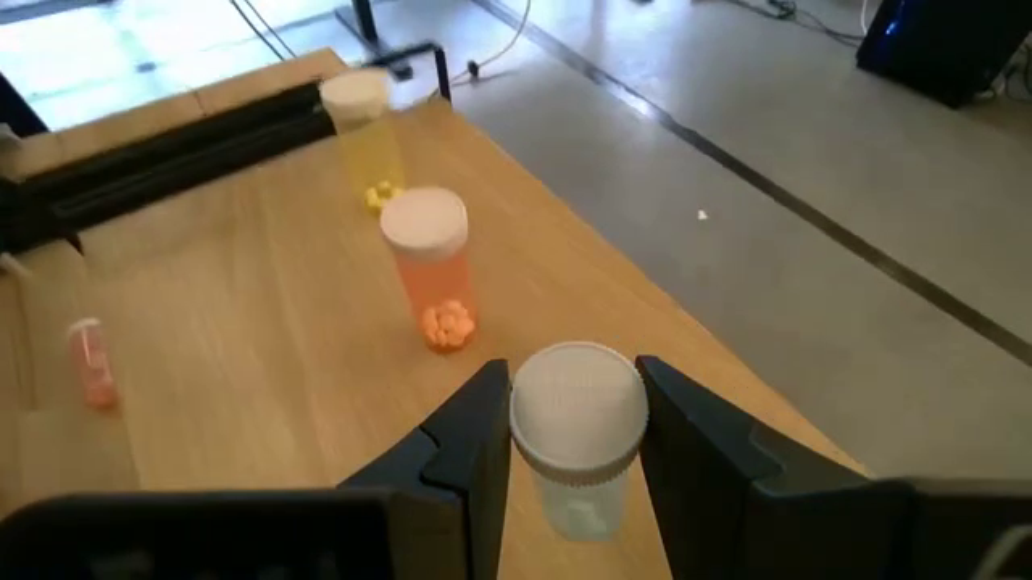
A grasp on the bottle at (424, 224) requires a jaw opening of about 2 centimetres.
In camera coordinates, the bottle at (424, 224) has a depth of 16 centimetres.
